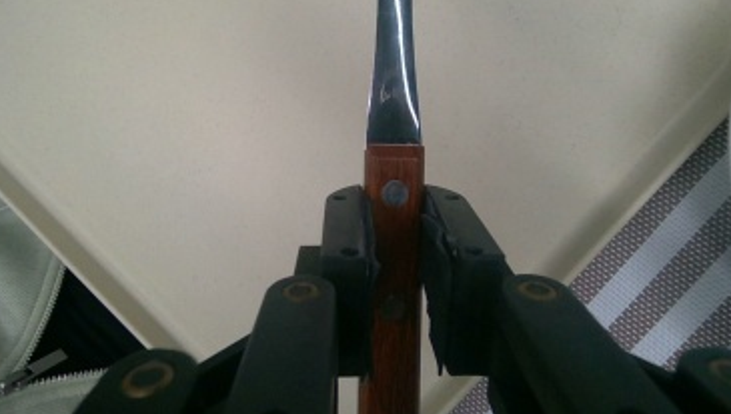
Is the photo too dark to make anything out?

No, the light is soft but bright enough to see things clearly, though the image is a little grainy.

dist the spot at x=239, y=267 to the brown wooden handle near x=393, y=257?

~127 mm

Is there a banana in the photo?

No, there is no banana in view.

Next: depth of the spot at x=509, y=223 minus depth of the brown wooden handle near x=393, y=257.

~81 mm

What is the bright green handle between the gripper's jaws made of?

The handle is brown, not green; it looks like wood.

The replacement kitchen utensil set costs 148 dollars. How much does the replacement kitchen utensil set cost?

148 dollars

